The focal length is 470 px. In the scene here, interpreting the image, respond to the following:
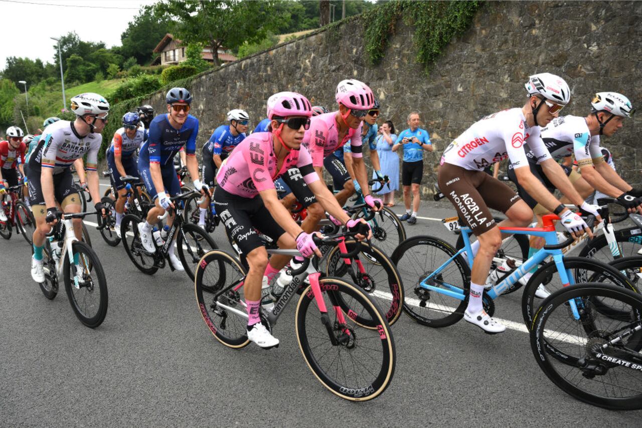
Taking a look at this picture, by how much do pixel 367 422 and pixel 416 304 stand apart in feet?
6.02

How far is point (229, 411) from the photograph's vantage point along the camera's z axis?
307 centimetres

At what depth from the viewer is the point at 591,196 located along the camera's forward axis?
6.27 meters

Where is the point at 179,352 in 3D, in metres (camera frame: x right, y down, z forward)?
(-1.19, 1.17, 3.98)

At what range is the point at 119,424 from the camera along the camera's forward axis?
9.73 ft

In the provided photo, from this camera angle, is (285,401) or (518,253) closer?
(285,401)

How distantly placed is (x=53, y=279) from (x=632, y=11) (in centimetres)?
1067

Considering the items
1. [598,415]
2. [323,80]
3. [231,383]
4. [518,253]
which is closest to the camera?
[598,415]

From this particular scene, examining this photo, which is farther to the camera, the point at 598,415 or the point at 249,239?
the point at 249,239

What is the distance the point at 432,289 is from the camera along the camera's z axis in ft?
14.1

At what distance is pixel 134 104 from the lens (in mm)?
27203

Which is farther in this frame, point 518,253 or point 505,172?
point 505,172

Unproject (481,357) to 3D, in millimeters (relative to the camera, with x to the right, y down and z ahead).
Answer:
(1255, 1116, 3670)

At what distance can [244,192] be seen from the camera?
393 cm

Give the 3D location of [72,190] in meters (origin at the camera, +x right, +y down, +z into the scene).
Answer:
(-2.96, -0.28, 5.62)

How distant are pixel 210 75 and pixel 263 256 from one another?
1938 cm

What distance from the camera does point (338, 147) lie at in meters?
5.52

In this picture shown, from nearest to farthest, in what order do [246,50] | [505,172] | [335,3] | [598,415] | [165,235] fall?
[598,415], [165,235], [505,172], [246,50], [335,3]

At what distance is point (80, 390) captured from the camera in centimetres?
341

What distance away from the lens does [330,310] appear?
10.5 feet

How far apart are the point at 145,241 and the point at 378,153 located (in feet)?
22.2

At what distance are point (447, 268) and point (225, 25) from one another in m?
39.3

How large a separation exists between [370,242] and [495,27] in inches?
374
